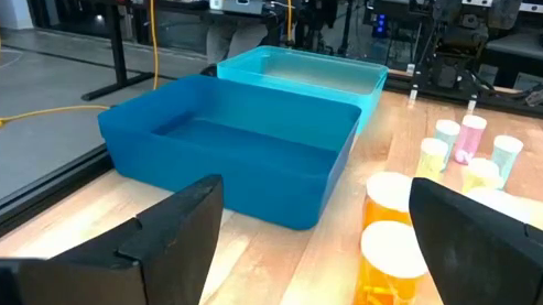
Would the white cap seen at x=391, y=253 remain out ahead of the end effector after it moves 40 mm forward?
[A] No
[B] Yes
=> [B] Yes
What is the lateral distance, with direction, from the gripper tips to the white cap seen at x=391, y=253?
[A] left 56 mm
[B] right 56 mm
=> [B] right 56 mm
In the gripper's own coordinates, how far up or down is the white cap seen at x=391, y=253 from its approach axis?
[A] down 94 mm
[B] up 94 mm
=> [A] down 94 mm
